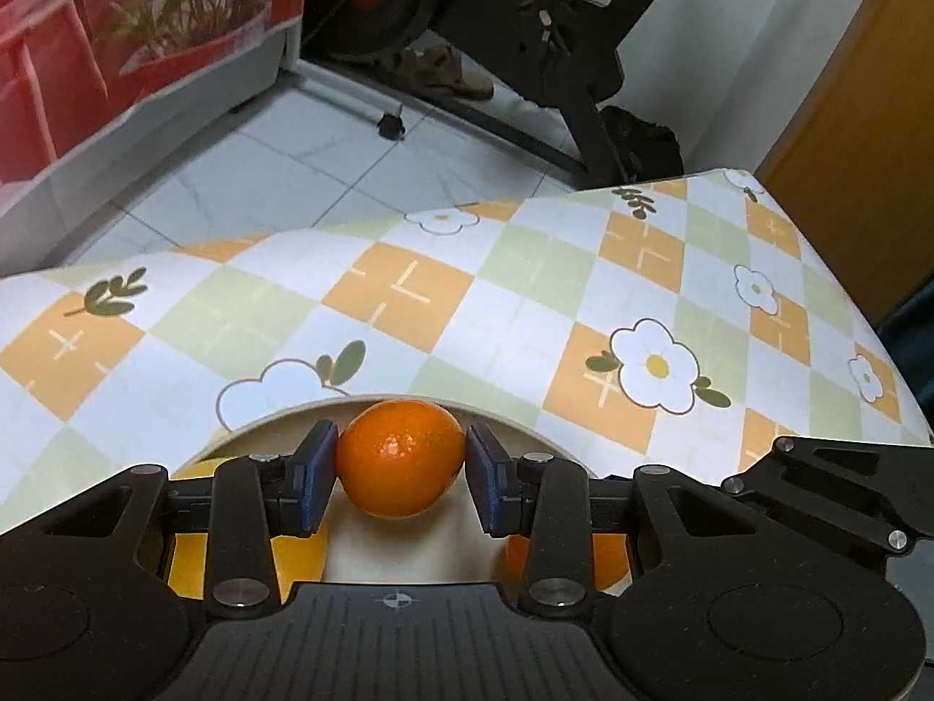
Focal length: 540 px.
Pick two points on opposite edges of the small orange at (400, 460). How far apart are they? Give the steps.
Physical size ≈ 3.2 cm
Edges: (400, 400), (400, 518)
Size in the image = 518 − 400 = 118 px
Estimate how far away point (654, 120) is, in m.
1.134
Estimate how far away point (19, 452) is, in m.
0.165
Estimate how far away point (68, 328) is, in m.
0.202
